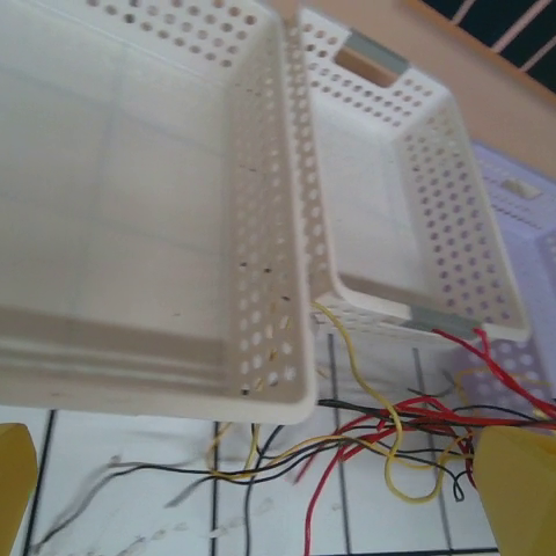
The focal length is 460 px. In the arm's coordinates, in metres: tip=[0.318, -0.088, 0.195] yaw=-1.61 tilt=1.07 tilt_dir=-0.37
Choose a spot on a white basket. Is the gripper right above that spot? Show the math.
White basket: pixel (408, 261)
Where the gripper would land: (67, 502)
Gap right in the image ≈ 0.287 m
Gap up in the image ≈ 0.230 m
Image right, in the arm's axes = (cos(yaw), sin(yaw)) = (cos(-1.61), sin(-1.61)) = (-0.039, -0.999)
Image up, in the arm's axes = (-sin(yaw), cos(yaw)) = (0.999, -0.039)
Move = gap right × image right + gap up × image up = 0.287 × (-0.039, -0.999) + 0.230 × (0.999, -0.039) = (0.219, -0.296) m
Target = tip + move = (0.318, -0.088) + (0.219, -0.296) = (0.537, -0.384) m
Length of the move = √(0.219² + (-0.296)²) = 0.368 m
Lined up (within 0.02 m)? 0.368 ≥ 0.02, so no
